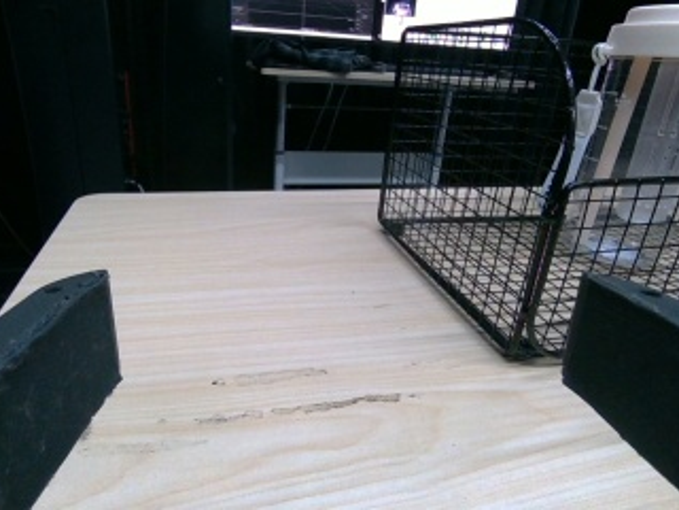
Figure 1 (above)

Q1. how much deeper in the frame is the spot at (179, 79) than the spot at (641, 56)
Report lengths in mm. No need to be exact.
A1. 1239 mm

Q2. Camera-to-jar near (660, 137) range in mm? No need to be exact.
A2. 336 mm

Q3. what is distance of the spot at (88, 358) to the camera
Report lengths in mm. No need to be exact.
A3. 73 mm

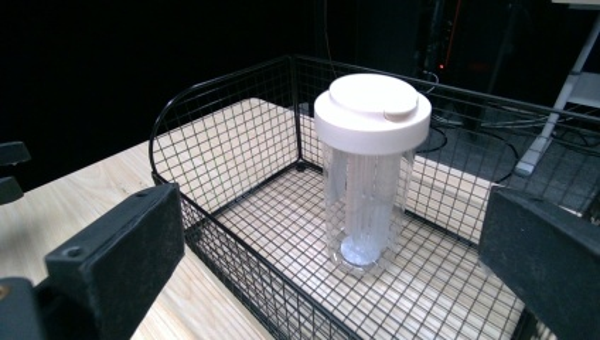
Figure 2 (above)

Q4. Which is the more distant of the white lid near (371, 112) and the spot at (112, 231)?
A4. the white lid near (371, 112)

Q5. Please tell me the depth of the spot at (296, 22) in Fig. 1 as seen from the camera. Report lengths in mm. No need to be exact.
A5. 1792 mm

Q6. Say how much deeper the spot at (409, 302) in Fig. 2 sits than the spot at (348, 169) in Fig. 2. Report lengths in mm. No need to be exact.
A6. 57 mm

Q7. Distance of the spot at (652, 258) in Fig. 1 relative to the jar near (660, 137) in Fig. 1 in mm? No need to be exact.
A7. 124 mm

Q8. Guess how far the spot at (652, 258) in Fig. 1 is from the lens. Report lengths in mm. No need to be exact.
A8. 415 mm

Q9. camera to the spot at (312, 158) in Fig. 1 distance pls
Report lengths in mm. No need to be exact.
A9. 2109 mm

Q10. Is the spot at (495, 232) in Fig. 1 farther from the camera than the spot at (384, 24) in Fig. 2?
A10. no

